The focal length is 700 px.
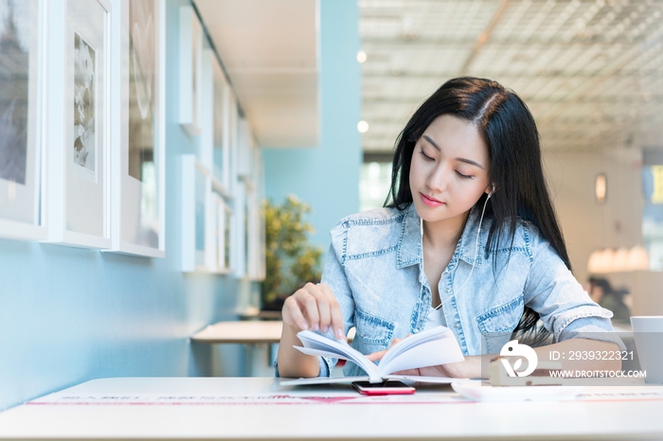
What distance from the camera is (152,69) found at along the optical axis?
2082 millimetres

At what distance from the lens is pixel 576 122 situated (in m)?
13.8

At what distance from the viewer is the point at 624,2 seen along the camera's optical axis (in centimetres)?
781

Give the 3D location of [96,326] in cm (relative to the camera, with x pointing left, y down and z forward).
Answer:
(52, 23, 155)

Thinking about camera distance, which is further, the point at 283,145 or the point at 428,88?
the point at 428,88

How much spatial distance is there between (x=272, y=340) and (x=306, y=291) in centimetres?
141

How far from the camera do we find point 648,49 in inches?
241

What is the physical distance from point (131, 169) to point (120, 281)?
283 millimetres

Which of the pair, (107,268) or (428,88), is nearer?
(107,268)

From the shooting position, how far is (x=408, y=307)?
1691 mm

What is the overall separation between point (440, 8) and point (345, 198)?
3072 mm

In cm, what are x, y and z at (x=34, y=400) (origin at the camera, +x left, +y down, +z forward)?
(50, 30, 118)

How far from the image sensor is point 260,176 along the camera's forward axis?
6.91 meters

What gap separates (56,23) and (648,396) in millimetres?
1257

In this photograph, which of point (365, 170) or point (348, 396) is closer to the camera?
point (348, 396)

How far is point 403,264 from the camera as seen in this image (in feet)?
5.60

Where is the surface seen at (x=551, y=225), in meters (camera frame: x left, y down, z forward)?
(-0.55, 0.01, 1.74)

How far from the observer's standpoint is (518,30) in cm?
902

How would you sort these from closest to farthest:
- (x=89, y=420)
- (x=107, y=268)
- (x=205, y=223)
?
1. (x=89, y=420)
2. (x=107, y=268)
3. (x=205, y=223)

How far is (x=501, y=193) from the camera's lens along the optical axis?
66.6 inches

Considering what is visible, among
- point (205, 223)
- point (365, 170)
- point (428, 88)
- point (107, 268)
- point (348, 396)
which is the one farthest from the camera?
point (365, 170)

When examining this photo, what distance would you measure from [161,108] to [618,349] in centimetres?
147

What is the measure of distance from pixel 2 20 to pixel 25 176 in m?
0.25
